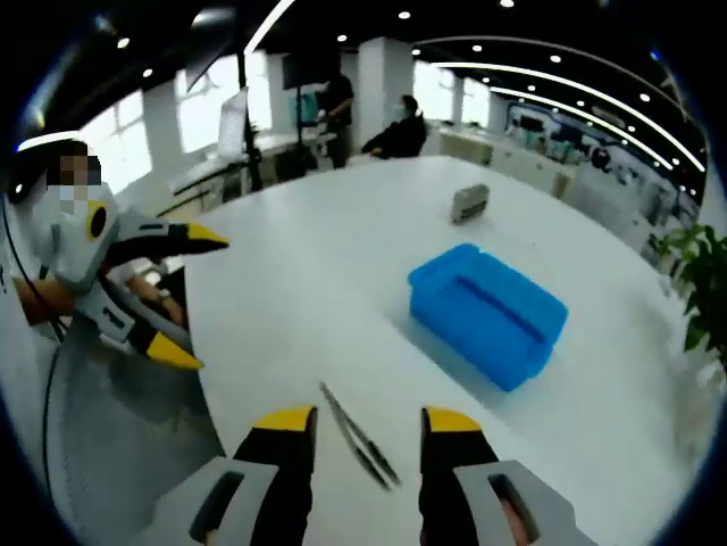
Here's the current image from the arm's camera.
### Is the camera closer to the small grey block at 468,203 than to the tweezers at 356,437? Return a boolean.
False

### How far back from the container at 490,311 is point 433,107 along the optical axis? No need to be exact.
358cm

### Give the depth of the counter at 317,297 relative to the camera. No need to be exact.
31cm

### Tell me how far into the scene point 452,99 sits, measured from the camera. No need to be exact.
388cm

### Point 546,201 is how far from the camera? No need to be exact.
63cm

